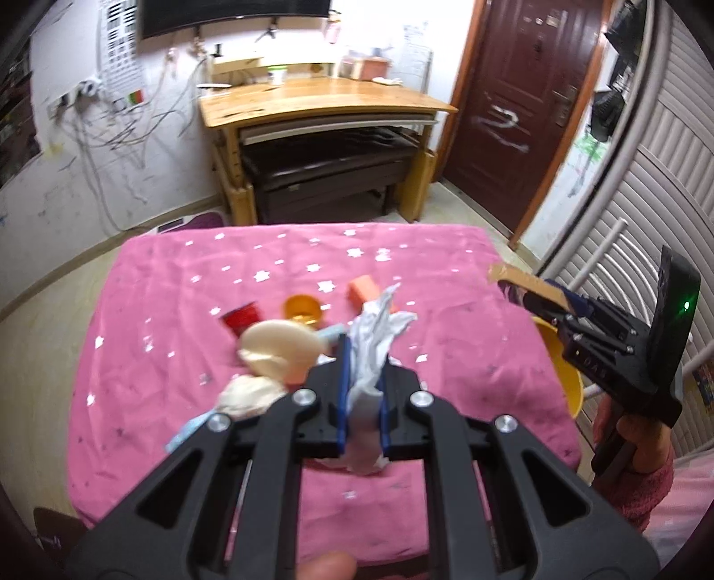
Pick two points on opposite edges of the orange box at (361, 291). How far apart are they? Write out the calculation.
Physical size: about 3.2 cm
Edge pixels: (350, 300), (374, 281)
Size in pixels = sqrt((374 - 350)^2 + (300 - 281)^2) = 31 px
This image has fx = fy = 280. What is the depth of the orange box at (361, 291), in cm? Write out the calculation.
Depth = focal length * physical size / size in pixels = 280 * 3.2 / 31 = 28.9 cm
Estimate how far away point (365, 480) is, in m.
0.183
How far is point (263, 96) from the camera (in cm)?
87.7
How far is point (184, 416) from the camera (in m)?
0.189
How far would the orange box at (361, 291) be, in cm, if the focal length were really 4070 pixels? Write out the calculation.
Depth = focal length * physical size / size in pixels = 4070 * 3.2 / 31 = 420.1 cm
